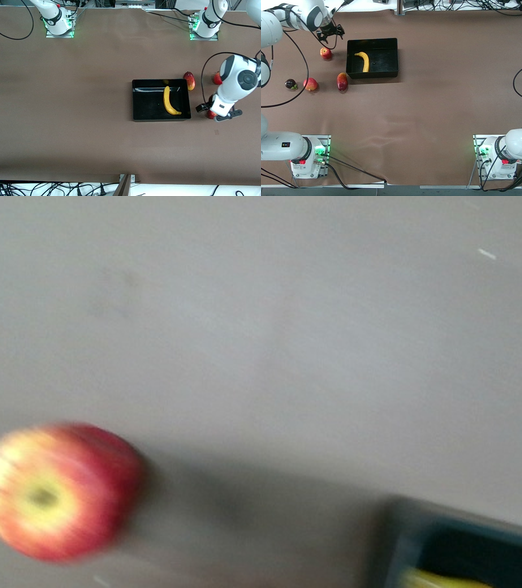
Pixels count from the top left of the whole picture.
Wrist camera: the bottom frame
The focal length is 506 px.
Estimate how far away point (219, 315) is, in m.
0.286
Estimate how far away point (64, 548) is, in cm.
23.3
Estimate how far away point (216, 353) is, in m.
0.288
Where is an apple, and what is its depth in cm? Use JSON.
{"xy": [55, 493], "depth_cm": 23.2}
